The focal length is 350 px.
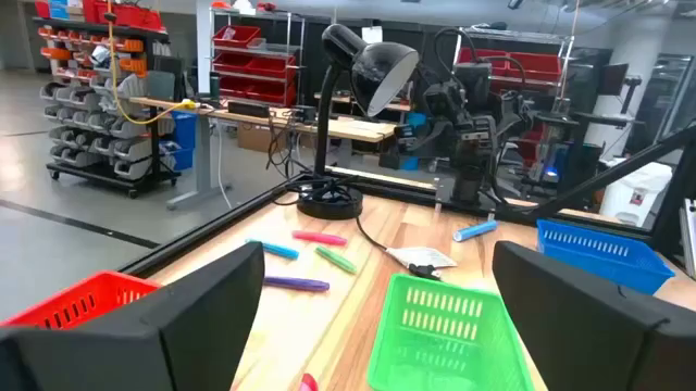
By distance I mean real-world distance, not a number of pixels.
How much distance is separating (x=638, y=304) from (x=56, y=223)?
9.675 ft

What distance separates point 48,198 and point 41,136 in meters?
1.94

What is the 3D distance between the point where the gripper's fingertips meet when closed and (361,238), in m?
0.47

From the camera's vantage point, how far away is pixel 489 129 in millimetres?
539

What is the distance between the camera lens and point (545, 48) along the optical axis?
164.37 inches

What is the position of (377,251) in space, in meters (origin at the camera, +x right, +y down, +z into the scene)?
(0.041, 0.081, 0.538)

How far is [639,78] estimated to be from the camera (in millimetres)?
3593

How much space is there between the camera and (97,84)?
2526 mm

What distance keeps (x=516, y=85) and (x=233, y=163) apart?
341.2cm

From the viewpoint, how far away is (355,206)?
650 millimetres

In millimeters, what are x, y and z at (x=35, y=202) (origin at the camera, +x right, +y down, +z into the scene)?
(-2256, 28, 2490)

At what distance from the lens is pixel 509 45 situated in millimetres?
4282

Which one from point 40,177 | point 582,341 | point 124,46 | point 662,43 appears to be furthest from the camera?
point 662,43

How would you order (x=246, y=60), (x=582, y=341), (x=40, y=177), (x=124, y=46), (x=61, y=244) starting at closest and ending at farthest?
(x=582, y=341) < (x=61, y=244) < (x=124, y=46) < (x=40, y=177) < (x=246, y=60)

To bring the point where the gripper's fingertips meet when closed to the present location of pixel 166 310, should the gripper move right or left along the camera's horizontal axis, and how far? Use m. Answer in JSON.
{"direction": "left", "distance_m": 0.044}

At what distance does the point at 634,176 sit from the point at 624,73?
983 mm

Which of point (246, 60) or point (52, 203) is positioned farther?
point (246, 60)

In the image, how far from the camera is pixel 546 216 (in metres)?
0.70

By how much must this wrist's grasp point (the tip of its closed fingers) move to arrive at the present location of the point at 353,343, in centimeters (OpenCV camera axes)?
(-0.7, 12.4, 23.6)

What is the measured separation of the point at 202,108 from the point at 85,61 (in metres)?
1.15

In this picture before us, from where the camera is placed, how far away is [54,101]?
8.924ft

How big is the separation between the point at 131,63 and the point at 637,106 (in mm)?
4940

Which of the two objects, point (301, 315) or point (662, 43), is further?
point (662, 43)

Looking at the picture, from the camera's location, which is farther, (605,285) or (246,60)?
(246,60)

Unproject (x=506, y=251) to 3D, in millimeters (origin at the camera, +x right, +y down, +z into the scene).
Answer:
(45, 15, 101)

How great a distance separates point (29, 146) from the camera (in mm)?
3630

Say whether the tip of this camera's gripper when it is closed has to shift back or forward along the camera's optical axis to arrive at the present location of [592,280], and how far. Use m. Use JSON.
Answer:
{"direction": "back", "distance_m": 0.033}
